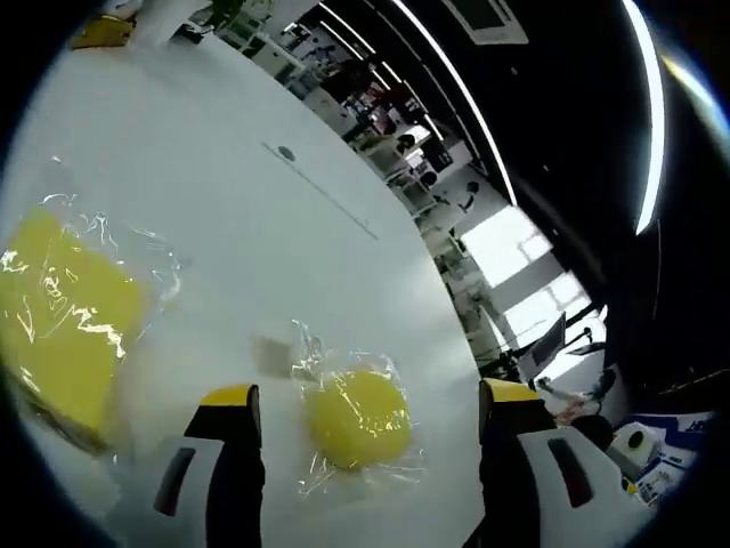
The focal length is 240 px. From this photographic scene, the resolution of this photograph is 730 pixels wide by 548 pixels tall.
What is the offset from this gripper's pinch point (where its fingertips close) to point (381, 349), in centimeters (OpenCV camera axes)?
(1.7, 4.0, 15.7)

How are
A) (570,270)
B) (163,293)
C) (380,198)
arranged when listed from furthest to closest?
1. (570,270)
2. (380,198)
3. (163,293)

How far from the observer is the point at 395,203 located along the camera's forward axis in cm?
97.3

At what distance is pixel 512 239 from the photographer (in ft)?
15.924

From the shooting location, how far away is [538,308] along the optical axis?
3.939 metres

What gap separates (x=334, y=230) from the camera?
0.357m

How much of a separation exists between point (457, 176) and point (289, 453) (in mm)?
7506

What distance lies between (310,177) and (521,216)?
601.0 centimetres

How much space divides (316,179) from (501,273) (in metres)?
5.229

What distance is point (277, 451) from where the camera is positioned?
0.367ft

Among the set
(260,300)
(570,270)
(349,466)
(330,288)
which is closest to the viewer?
(349,466)

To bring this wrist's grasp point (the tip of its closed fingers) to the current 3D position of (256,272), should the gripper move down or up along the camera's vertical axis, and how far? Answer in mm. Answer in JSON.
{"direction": "up", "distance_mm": 52}

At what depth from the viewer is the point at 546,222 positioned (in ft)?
13.589

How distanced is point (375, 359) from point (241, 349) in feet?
0.527

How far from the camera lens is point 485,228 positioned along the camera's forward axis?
5.349 meters

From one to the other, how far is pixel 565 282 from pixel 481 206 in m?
2.911

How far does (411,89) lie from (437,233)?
90.28 inches

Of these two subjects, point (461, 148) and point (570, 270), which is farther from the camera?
point (461, 148)

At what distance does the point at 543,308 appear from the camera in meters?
3.883

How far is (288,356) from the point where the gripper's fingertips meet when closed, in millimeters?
74

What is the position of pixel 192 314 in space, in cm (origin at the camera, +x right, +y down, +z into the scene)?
(-11.0, 2.5, 11.9)

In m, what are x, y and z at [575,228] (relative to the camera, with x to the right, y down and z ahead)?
(3.610, -0.794, 3.043)

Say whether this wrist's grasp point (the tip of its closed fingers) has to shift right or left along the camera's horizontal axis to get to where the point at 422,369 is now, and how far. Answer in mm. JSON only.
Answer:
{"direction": "right", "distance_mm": 83}

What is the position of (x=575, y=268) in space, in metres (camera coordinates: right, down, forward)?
(4.309, -0.112, 3.704)

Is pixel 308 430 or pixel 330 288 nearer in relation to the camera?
pixel 308 430

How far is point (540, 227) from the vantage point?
4523 mm

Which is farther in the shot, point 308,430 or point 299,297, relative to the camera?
point 299,297
